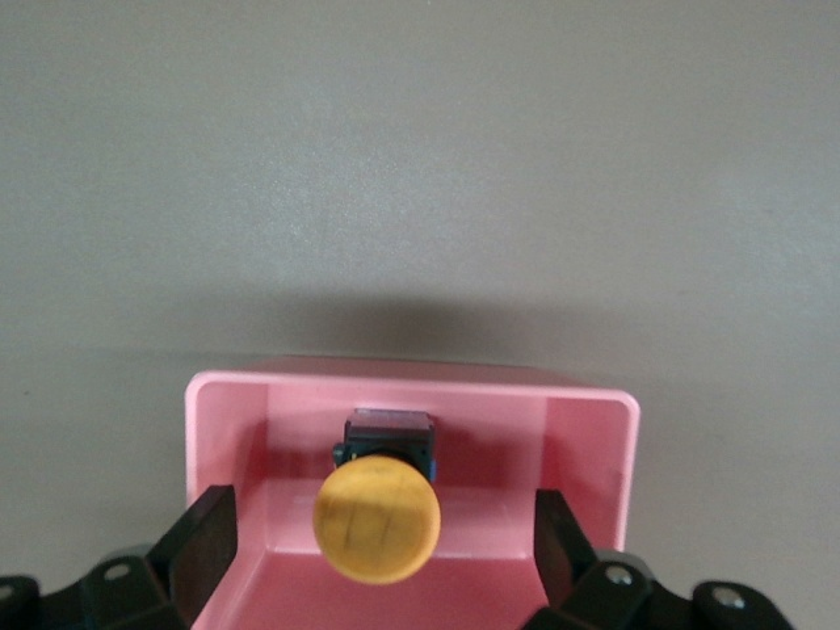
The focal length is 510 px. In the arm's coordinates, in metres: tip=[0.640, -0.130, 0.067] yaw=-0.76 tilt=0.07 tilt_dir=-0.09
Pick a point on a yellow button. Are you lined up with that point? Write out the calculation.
Yellow button: at (377, 508)
Going straight down, the gripper lands at: (389, 501)
Offset right in the picture ~ -0.003 m
Offset up in the picture ~ 0.005 m
Picture right, in the arm's axes = (cos(yaw), sin(yaw)) = (cos(-0.76), sin(-0.76)) = (0.725, -0.689)
Picture up, in the arm's axes = (-sin(yaw), cos(yaw)) = (0.689, 0.725)
Move = offset right * picture right + offset up * picture up = -0.003 * (0.725, -0.689) + 0.005 * (0.689, 0.725) = (0.001, 0.006) m
Goal = tip + move = (0.640, -0.130) + (0.001, 0.006) = (0.641, -0.124) m
Length of the move = sqrt(0.001**2 + 0.006**2) = 0.006 m
Lined up (within 0.02 m)? 0.006 < 0.02, so yes
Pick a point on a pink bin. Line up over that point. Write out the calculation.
Pink bin: at (520, 429)
Going straight down, the gripper lands at: (389, 501)
Offset right in the picture ~ 0.059 m
Offset up in the picture ~ 0.003 m
Picture right, in the arm's axes = (cos(yaw), sin(yaw)) = (cos(-0.76), sin(-0.76)) = (0.725, -0.689)
Picture up, in the arm's axes = (-sin(yaw), cos(yaw)) = (0.689, 0.725)
Move = offset right * picture right + offset up * picture up = 0.059 * (0.725, -0.689) + 0.003 * (0.689, 0.725) = (0.045, -0.038) m
Goal = tip + move = (0.640, -0.130) + (0.045, -0.038) = (0.685, -0.168) m
Length of the move = sqrt(0.045**2 + (-0.038)**2) = 0.059 m
Lined up already (within 0.02 m)? 0.059 >= 0.02, so no
